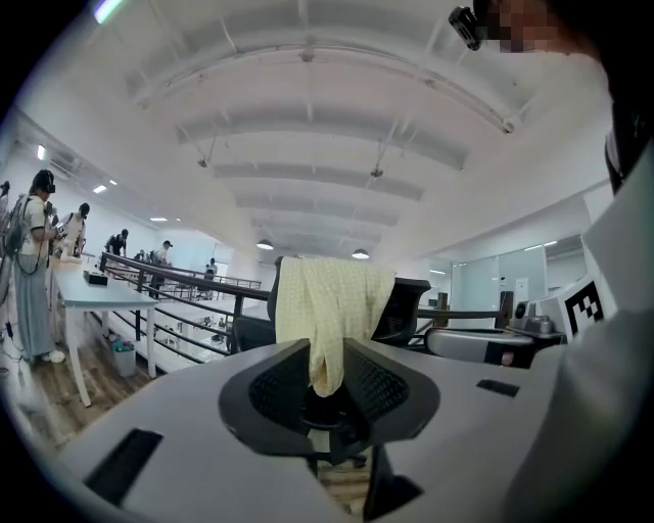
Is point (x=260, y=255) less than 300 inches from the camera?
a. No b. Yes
b. Yes
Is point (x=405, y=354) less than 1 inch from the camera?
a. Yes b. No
b. No
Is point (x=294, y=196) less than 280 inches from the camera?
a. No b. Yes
b. Yes
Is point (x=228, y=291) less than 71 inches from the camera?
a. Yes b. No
a. Yes
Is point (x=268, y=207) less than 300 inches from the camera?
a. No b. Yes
b. Yes
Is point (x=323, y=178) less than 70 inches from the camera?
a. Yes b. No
b. No
